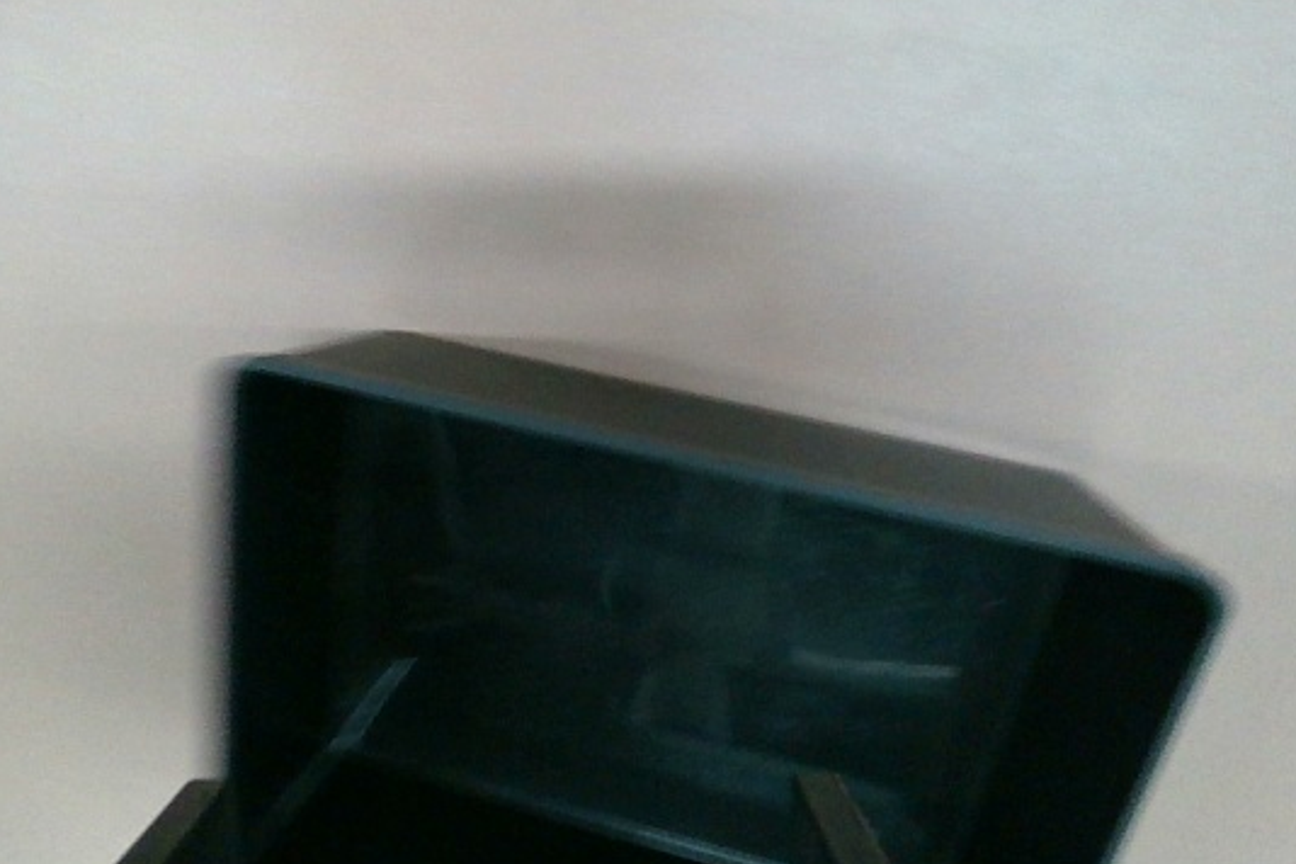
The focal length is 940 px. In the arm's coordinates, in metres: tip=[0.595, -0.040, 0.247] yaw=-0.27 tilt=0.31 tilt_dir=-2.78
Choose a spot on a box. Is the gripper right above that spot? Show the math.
Box: at (559, 612)
Spot straight below the gripper: (693, 421)
Gap right in the image ≈ -0.056 m
Gap up in the image ≈ -0.087 m
Image right, in the arm's axes = (cos(yaw), sin(yaw)) = (cos(-0.27), sin(-0.27)) = (0.964, -0.267)
Image up, in the arm's axes = (-sin(yaw), cos(yaw)) = (0.267, 0.964)
Move = gap right × image right + gap up × image up = -0.056 × (0.964, -0.267) + (-0.087) × (0.267, 0.964) = (-0.077, -0.069) m
Target = tip + move = (0.595, -0.040) + (-0.077, -0.069) = (0.518, -0.109) m
Distance to move = √((-0.077)² + (-0.069)²) = 0.103 m
Lined up (within 0.02 m)? 0.103 ≥ 0.02, so no
